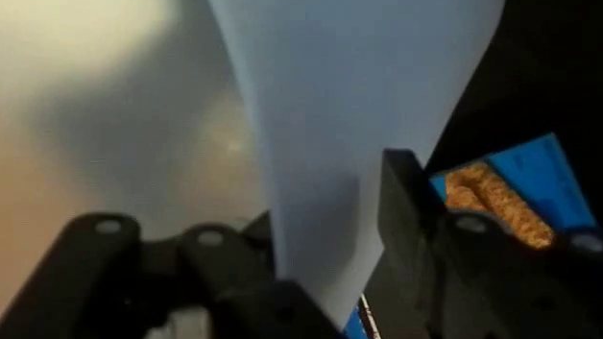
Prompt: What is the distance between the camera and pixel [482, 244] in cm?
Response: 12.5

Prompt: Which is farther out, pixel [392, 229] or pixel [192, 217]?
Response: pixel [192, 217]

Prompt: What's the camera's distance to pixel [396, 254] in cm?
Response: 15.3

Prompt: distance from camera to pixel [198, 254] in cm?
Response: 11.8

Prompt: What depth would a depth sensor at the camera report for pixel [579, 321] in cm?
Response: 10.0

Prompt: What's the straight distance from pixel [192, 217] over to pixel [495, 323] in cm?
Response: 15.2

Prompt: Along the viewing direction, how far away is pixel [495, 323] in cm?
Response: 10.1

